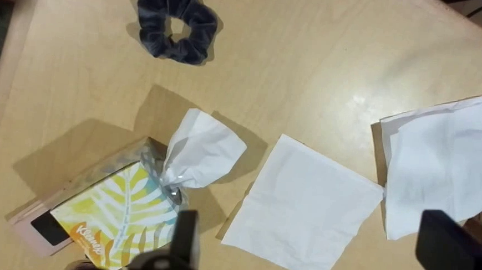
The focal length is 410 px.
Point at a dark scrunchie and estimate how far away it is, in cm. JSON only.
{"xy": [199, 29], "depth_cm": 52.1}
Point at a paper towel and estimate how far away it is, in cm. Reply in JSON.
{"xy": [302, 209], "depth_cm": 65.5}
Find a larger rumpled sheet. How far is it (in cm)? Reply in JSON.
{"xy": [449, 165], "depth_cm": 64.0}
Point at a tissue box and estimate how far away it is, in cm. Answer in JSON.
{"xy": [121, 214], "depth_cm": 50.6}
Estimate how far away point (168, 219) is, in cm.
51.7
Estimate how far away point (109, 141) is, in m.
0.583
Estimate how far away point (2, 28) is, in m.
0.849
